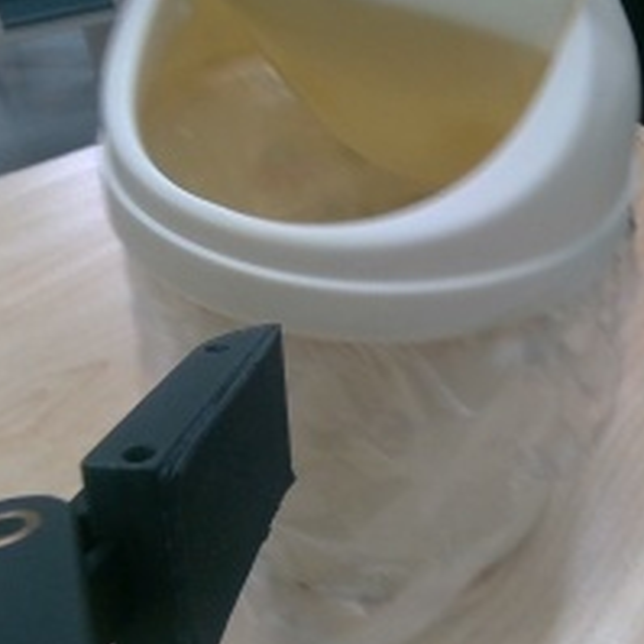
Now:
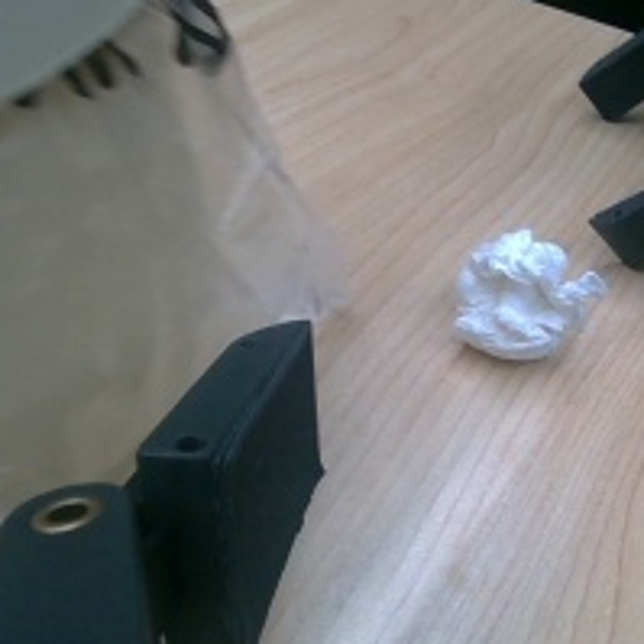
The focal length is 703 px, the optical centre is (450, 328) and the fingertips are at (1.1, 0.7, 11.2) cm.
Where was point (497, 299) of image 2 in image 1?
out of view
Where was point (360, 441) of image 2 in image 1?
[625, 466]
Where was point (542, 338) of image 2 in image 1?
out of view
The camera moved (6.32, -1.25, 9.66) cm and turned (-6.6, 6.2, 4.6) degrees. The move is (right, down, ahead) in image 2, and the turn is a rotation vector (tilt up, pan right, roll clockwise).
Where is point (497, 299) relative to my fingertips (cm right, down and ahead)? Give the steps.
Same point in image 1: out of view, so can't triangulate
Depth by eye ≈ 19.3 cm
Right of the camera = (x − centre x) × depth / focal length = (497 − 450) × 19.3 / 703 = 1.3 cm
Down from the camera = (y − centre y) × depth / focal length = (299 − 328) × 19.3 / 703 = -0.8 cm
Offset = (right, down, depth) − fingertips = (1.3, -0.8, 19.3) − (1.1, 0.7, 11.2) = (0.2, -1.5, 8.1) cm
Between the fingers? no
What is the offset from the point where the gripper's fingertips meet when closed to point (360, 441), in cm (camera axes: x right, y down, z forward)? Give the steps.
Same point in image 1: (625, 466)
Lens distortion: small
Corrected for the turn = (625, 466) rotated by (6.6, -6.2, -4.6) degrees = (551, 371)
Shift in x = 551 − 360 = 191 px
Pixels from centre = 551 − 450 = 101 px
Depth = (focal length × move right − pixels from centre × move ahead) / shift = (703 × 6.32 − 101 × 9.66) / 191 = (4442.96 − 975.66) / 191 = 3467.3 / 191 = 18.2 cm
Right of the camera = (x − centre x) × depth / focal length = (360 − 450) × 18.2 / 703 = -2.3 cm
Down from the camera = (y − centre y) × depth / focal length = (441 − 328) × 18.2 / 703 = 2.9 cm
Offset = (right, down, depth) − fingertips = (-2.3, 2.9, 18.2) − (1.1, 0.7, 11.2) = (-3.4, 2.2, 7.0) cm
Between the fingers? no
